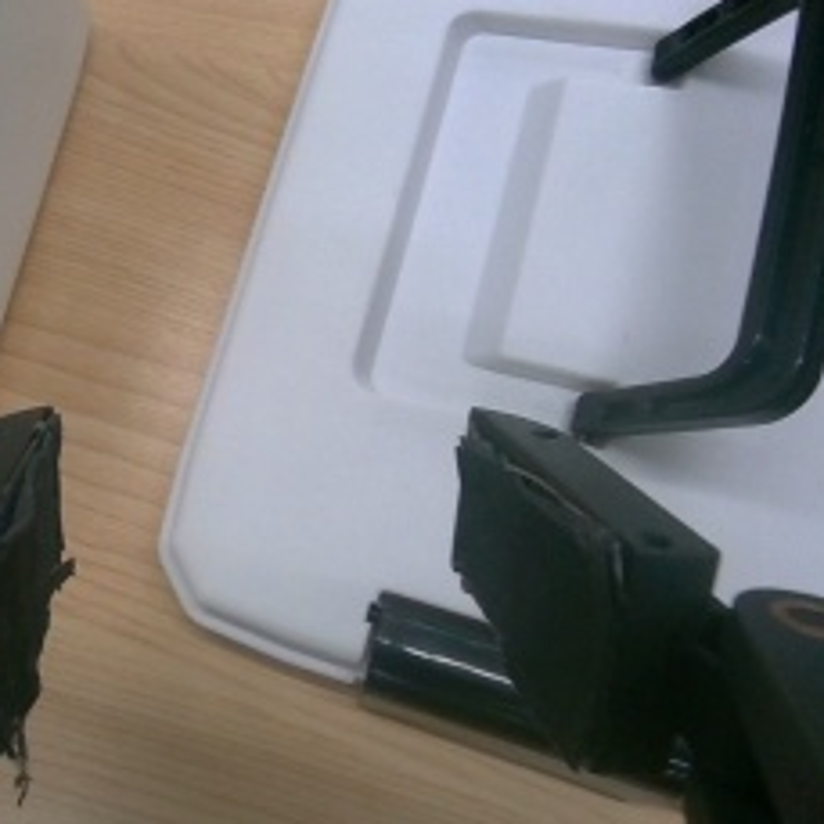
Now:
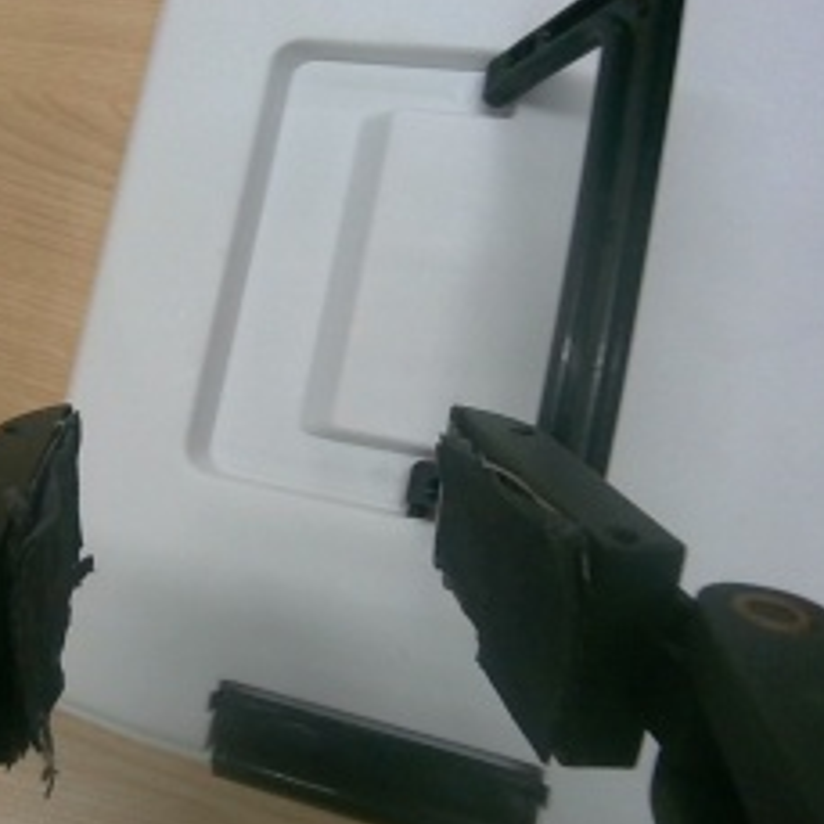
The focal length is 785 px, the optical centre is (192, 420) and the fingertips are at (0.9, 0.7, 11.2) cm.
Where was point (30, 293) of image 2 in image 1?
[179, 235]
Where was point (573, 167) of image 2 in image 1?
[759, 136]
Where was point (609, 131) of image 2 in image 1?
[807, 102]
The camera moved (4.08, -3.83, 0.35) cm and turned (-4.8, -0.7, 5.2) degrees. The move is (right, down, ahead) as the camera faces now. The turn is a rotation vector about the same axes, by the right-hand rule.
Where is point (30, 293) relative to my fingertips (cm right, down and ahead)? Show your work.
In image 1: (179, 235)
Lens distortion: small
Without the rotation = (179, 235) rotated by (4.8, 0.7, -5.2) degrees = (168, 166)
Shift in x = 168 - 30 = 138 px
Pixels from centre = 168 - 192 = -24 px
Depth = (focal length * move right - pixels from centre * move ahead) / shift = (785 * 4.08 - (-24) * 0.35) / 138 = (3202.8 - (-8.4)) / 138 = 3211.2 / 138 = 23.3 cm
Right of the camera = (x - centre x) * depth / focal length = (30 - 192) * 23.3 / 785 = -4.8 cm
Down from the camera = (y - centre y) * depth / focal length = (293 - 420) * 23.3 / 785 = -3.8 cm
Offset = (right, down, depth) - fingertips = (-4.8, -3.8, 23.3) - (0.9, 0.7, 11.2) = (-5.7, -4.5, 12.1) cm
Would closing now pinch that exact spot? no
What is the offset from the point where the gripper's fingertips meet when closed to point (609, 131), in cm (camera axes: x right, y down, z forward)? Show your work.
In image 1: (807, 102)
Lens distortion: small
Without the rotation = (807, 102) rotated by (4.8, 0.7, -5.2) degrees = (813, -40)
Shift in x = 813 - 609 = 204 px
Pixels from centre = 813 - 192 = 621 px
Depth = (focal length * move right - pixels from centre * move ahead) / shift = (785 * 4.08 - 621 * 0.35) / 204 = (3202.8 - 217.35) / 204 = 2985.45 / 204 = 14.6 cm
Right of the camera = (x - centre x) * depth / focal length = (609 - 192) * 14.6 / 785 = 7.8 cm
Down from the camera = (y - centre y) * depth / focal length = (131 - 420) * 14.6 / 785 = -5.4 cm
Offset = (right, down, depth) - fingertips = (7.8, -5.4, 14.6) - (0.9, 0.7, 11.2) = (6.9, -6.1, 3.4) cm
Would closing now pinch that exact spot? no
